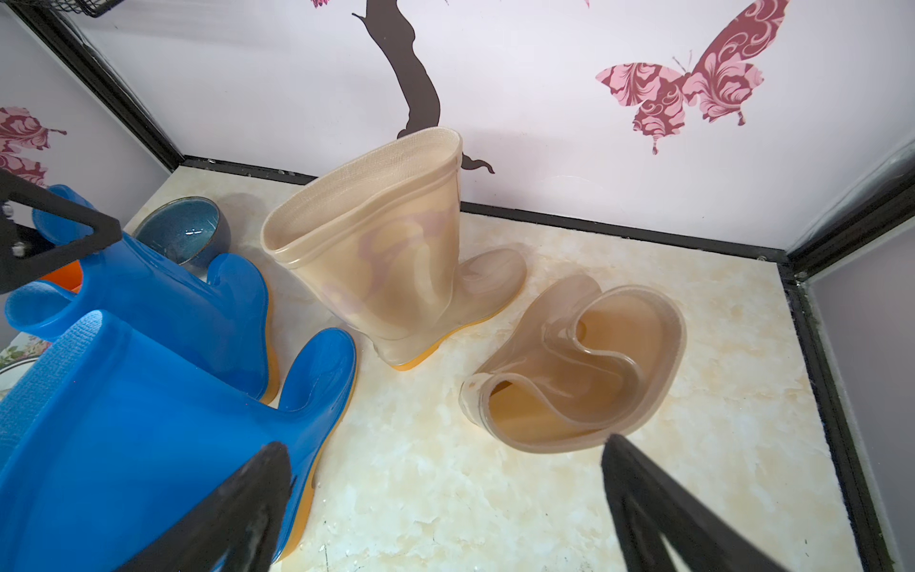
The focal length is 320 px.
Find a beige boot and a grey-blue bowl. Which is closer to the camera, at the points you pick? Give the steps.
Beige boot: at (363, 233), depth ≈ 24.4 cm
Grey-blue bowl: at (186, 229), depth ≈ 55.2 cm
Compare the depths: 24.4 < 55.2
Answer: beige boot
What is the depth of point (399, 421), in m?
0.409
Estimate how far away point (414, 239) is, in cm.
28.3
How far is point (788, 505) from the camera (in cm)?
34.3
